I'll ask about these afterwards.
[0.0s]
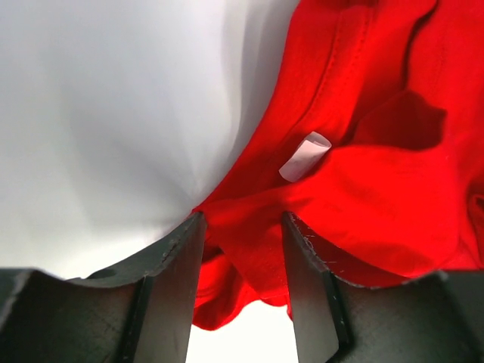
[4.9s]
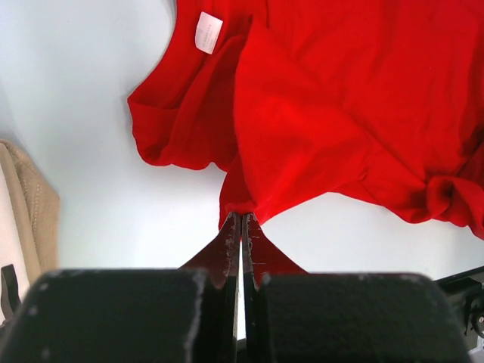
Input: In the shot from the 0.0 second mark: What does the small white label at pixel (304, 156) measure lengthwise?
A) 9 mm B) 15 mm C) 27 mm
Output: C
